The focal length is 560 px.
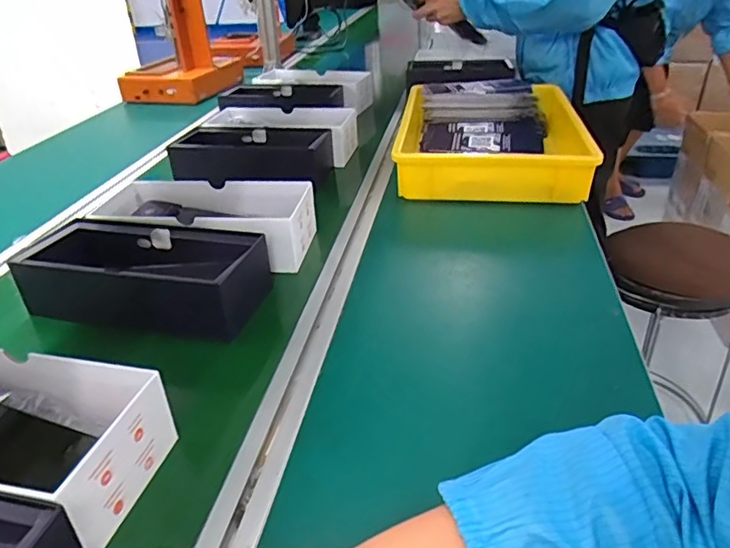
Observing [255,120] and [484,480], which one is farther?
[255,120]

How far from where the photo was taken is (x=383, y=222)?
2.540 feet

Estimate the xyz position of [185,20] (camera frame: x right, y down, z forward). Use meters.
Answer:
(-0.447, -0.631, 1.395)

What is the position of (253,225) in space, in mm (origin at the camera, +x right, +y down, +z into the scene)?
(-131, -57, 654)

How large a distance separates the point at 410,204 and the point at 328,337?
0.33 meters

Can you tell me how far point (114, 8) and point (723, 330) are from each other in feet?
8.50

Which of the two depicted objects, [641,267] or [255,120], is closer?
[255,120]

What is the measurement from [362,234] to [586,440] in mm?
454

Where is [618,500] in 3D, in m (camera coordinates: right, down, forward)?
(0.144, 0.129, 0.318)

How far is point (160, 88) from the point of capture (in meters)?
1.40

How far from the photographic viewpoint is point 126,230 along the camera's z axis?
668 millimetres

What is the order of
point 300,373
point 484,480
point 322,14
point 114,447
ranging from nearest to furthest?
point 484,480, point 114,447, point 300,373, point 322,14

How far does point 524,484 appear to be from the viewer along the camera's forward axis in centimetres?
32.6

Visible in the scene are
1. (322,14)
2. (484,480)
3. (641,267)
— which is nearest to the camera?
(484,480)

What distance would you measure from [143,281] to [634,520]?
0.47 m

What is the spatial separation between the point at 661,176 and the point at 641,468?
8.172 feet

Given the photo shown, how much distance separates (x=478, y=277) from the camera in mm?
669

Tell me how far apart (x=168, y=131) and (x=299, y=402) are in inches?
45.98

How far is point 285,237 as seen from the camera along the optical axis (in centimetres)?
66.1

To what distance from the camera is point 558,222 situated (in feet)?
2.54

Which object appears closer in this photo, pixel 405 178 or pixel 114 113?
pixel 405 178

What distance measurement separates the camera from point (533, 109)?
105.2 centimetres

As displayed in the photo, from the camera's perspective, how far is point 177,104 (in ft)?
4.64
